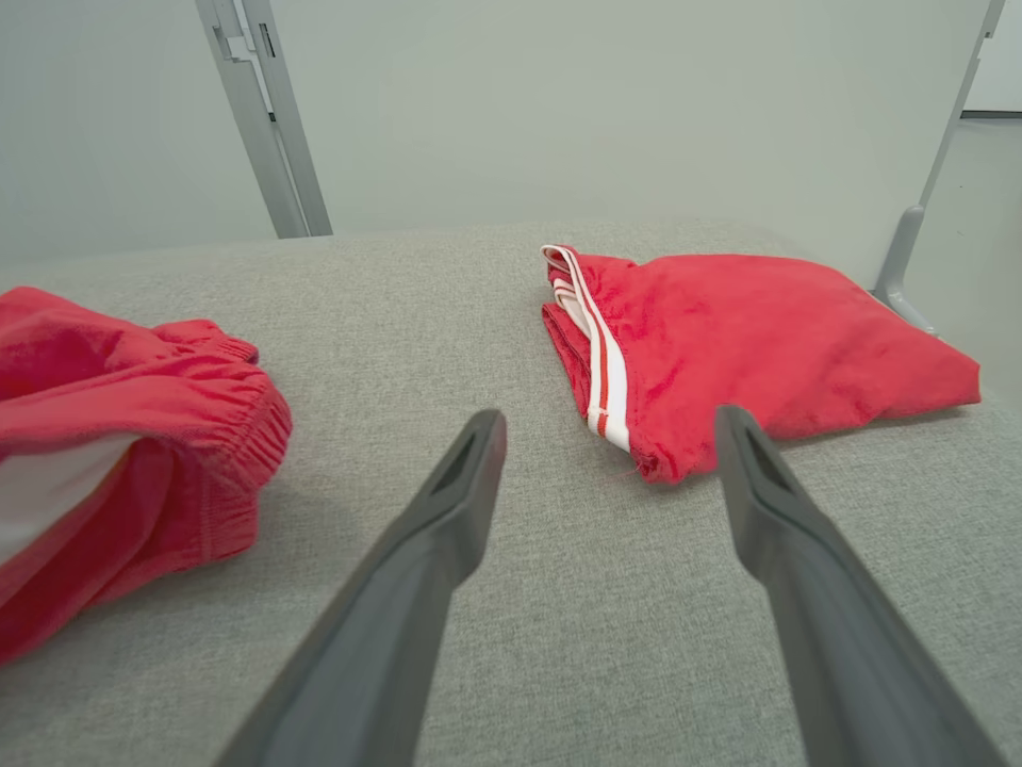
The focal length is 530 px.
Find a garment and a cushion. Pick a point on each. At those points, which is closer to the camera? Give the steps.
Garment: at (688, 333), depth ≈ 27.6 cm
Cushion: at (612, 667), depth ≈ 17.4 cm
Depths: 17.4 < 27.6
Closer: cushion
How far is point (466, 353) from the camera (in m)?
0.29
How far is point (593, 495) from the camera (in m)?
0.22
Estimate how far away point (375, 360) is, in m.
0.28
